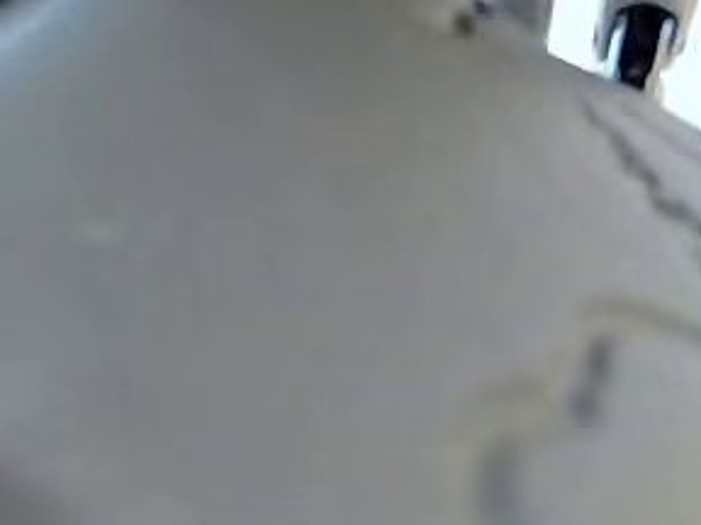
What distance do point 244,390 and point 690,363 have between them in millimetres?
39

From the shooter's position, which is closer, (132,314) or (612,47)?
(132,314)

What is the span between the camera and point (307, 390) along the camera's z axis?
0.048 m

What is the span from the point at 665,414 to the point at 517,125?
2.7 centimetres

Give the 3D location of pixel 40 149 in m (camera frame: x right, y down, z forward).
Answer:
(-0.020, -0.007, 0.049)

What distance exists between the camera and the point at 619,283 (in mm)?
65

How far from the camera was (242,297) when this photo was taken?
50mm

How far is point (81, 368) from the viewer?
4.4 cm

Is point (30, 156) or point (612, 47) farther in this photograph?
point (612, 47)

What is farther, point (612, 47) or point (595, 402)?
point (612, 47)

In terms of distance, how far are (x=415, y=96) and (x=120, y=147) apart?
0.96 inches

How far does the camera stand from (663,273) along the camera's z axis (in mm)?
68

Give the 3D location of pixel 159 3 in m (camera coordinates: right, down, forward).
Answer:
(-0.014, -0.019, 0.055)

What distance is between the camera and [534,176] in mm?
65

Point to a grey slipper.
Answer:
(341, 455)

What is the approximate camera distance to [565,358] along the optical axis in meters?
0.058

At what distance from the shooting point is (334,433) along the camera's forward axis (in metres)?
0.047
